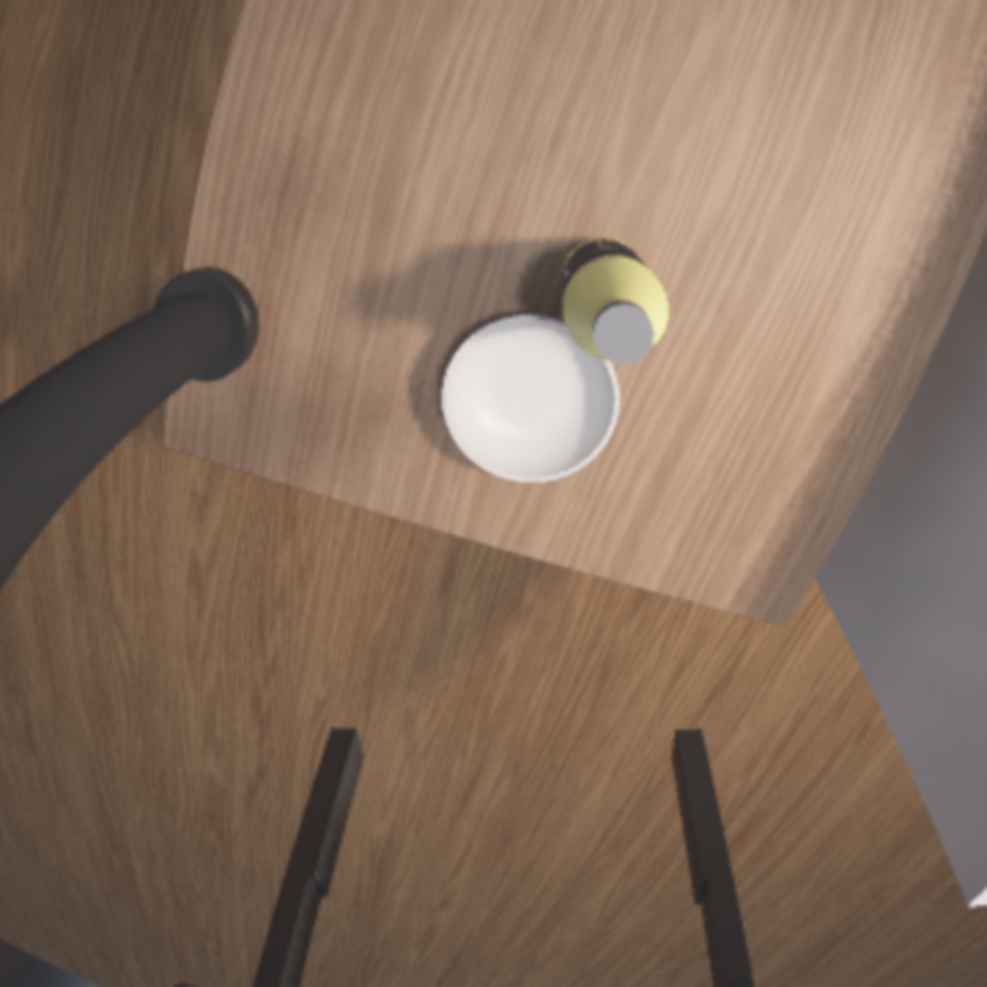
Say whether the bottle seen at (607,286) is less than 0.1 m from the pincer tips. no
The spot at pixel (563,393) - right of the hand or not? yes
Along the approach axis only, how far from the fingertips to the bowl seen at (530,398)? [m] I'd say 0.399 m.
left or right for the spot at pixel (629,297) That's right.
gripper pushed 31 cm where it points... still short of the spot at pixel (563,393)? yes
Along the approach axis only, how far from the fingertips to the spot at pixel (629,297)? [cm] 25.3 cm.
